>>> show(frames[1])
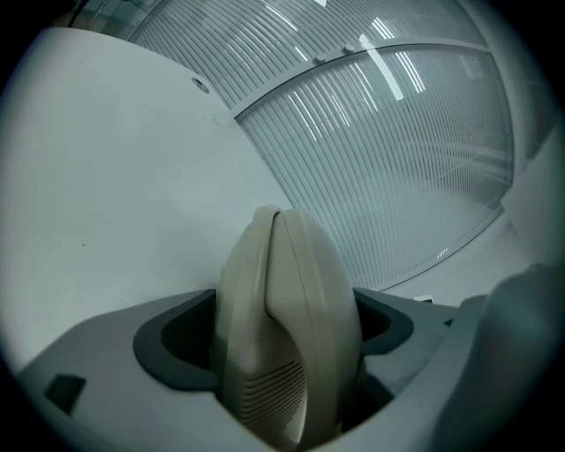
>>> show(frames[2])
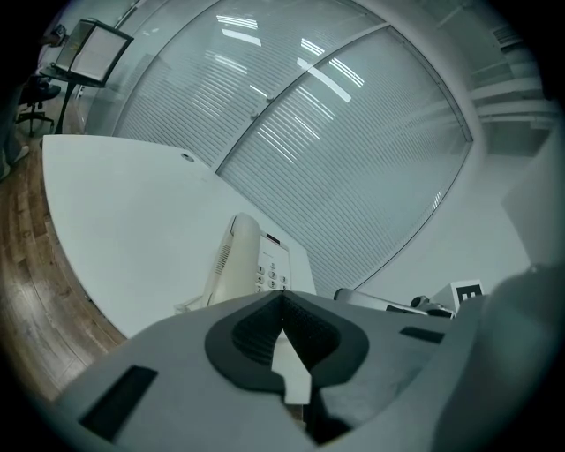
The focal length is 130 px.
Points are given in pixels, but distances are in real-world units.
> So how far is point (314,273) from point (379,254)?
16.6 inches
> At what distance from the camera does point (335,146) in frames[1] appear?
14.9 inches
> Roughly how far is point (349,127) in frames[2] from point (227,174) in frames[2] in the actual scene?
25.1 inches
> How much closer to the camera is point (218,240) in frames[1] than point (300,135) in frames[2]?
15.9 inches
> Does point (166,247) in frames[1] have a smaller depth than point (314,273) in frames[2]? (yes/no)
Yes
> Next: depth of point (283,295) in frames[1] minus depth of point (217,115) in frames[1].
-7.0 inches
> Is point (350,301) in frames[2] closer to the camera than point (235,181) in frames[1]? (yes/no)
Yes
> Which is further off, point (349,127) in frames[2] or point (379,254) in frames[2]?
Point (379,254) in frames[2]
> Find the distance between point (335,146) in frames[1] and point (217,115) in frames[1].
14.1 inches
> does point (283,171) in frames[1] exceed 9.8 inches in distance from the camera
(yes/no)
Yes
